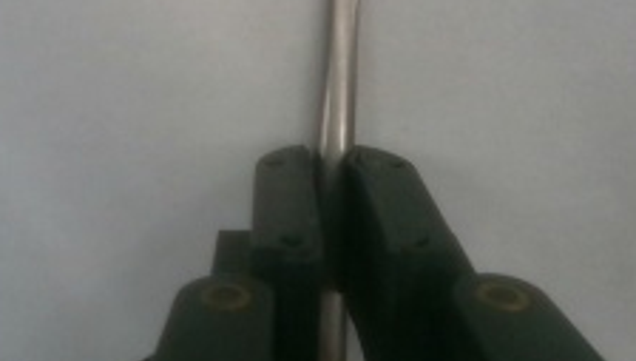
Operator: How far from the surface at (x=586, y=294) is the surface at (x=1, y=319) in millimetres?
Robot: 107 millimeters
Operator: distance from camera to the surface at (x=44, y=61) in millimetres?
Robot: 104 millimeters
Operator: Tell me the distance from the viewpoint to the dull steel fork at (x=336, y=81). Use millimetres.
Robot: 106 millimeters
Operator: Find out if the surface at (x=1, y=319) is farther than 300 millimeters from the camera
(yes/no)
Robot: no
